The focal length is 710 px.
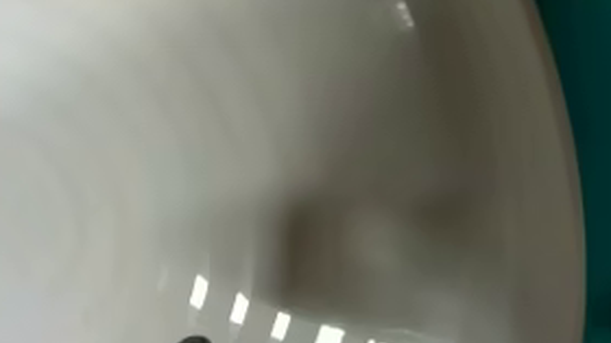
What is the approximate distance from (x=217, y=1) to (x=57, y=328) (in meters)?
0.063

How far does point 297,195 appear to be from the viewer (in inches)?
4.24

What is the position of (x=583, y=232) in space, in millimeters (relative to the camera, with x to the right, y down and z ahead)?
(41, 9, 101)

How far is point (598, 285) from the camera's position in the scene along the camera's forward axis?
4.10 inches

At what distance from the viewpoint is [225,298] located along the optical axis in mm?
116

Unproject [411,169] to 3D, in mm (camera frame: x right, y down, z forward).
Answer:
(16, 0, 102)

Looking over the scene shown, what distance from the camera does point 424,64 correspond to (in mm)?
98

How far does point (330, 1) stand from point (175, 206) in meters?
0.041

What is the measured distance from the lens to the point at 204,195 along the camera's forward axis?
113mm

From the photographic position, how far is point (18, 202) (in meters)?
0.125

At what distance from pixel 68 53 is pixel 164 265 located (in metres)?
0.036

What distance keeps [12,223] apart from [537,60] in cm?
8.9

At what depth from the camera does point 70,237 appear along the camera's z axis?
12.3 centimetres

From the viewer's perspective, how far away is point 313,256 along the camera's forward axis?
11.0 centimetres

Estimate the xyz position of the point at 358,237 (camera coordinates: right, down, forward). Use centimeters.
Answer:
(0.8, 1.0, 10.7)

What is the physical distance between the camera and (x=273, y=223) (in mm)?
110
